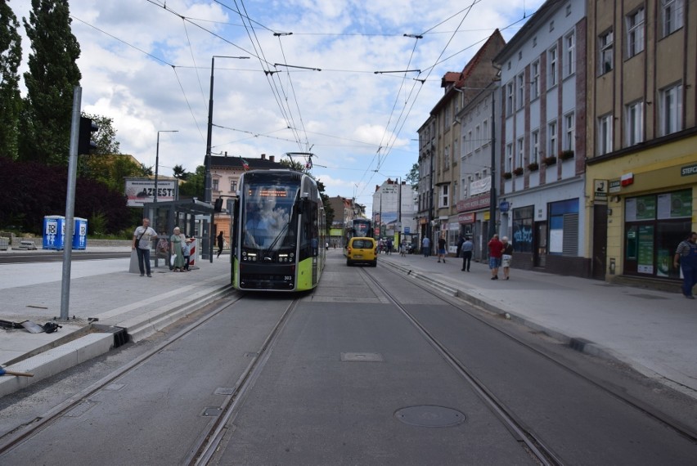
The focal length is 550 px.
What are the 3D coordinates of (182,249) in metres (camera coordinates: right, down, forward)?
(-5.98, 0.60, 19.67)

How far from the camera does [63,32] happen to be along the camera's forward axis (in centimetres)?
4781

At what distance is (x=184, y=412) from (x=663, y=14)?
18.0m

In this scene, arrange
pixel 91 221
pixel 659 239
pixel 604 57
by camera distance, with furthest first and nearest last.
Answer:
pixel 91 221, pixel 604 57, pixel 659 239

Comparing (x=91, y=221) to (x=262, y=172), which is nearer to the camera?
(x=262, y=172)

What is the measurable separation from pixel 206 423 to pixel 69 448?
103 cm

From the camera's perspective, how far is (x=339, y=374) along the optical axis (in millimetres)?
6402

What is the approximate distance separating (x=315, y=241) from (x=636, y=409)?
10.8 meters

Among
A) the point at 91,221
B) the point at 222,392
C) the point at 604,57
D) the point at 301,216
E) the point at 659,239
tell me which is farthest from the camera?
the point at 91,221

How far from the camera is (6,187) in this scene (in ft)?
127

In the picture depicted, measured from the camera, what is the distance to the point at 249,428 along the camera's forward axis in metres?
4.56

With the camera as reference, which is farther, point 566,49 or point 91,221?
point 91,221

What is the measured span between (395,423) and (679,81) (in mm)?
15583

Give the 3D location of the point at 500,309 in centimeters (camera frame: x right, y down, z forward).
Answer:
(343, 173, 1239)

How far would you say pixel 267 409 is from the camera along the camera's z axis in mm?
5059

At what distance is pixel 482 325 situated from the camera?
10.5 metres

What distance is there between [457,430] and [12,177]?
42968mm

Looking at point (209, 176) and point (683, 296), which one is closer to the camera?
point (683, 296)

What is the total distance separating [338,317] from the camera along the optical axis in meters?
11.0

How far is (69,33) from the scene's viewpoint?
159ft

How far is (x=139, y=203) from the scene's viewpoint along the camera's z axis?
4697cm

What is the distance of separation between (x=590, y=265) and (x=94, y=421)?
19.7 m

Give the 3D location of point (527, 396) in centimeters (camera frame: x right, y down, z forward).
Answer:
(185, 170, 568)
